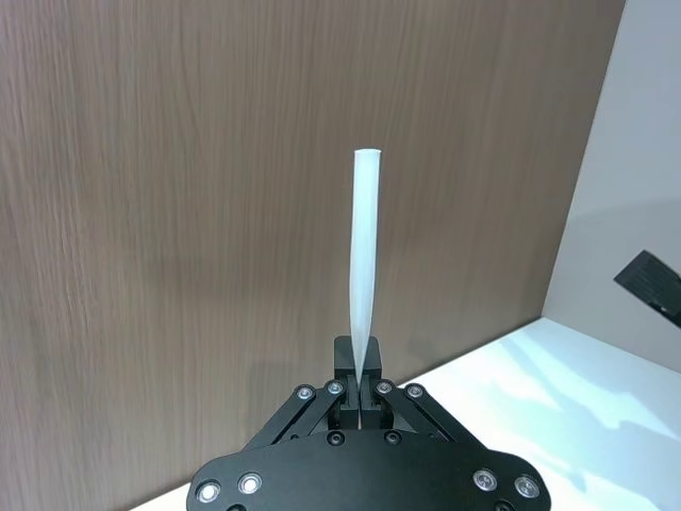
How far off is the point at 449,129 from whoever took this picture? ~0.447 m.
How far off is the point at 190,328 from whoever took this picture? ~0.325 m.
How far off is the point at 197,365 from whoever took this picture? ~0.339 m.
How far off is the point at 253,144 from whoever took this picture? ~0.308 m.
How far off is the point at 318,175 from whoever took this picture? ~0.356 m.
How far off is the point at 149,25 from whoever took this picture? ~0.239 m.
